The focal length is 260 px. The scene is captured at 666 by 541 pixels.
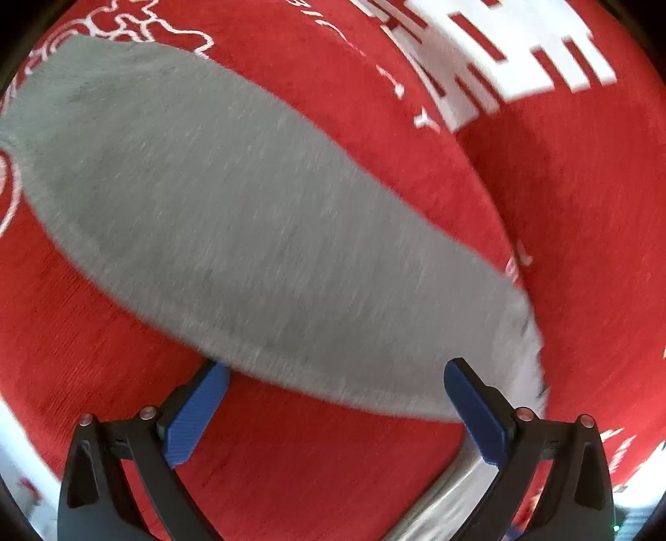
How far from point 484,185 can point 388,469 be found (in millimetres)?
325

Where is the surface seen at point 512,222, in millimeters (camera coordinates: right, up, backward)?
(218, 75, -256)

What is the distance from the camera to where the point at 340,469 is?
0.154 meters

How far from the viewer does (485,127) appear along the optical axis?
0.710 feet

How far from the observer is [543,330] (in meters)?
0.290

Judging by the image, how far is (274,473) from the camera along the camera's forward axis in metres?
0.131

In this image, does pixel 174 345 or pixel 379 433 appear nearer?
pixel 174 345

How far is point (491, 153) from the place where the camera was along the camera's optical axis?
0.229 meters

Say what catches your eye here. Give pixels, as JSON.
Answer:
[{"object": "red cloth", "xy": [561, 207]}]

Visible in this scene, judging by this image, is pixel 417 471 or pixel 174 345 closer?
pixel 174 345

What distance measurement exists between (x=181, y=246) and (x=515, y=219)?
331mm

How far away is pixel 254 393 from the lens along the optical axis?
0.132 meters

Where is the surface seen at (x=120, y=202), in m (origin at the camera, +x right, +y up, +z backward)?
(-0.103, 0.039, -0.087)

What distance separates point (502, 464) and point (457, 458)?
24.3cm

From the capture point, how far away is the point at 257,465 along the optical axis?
127 mm

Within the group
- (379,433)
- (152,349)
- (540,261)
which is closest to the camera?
(152,349)

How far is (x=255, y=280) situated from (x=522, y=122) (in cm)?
30.7

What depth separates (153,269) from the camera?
0.315ft
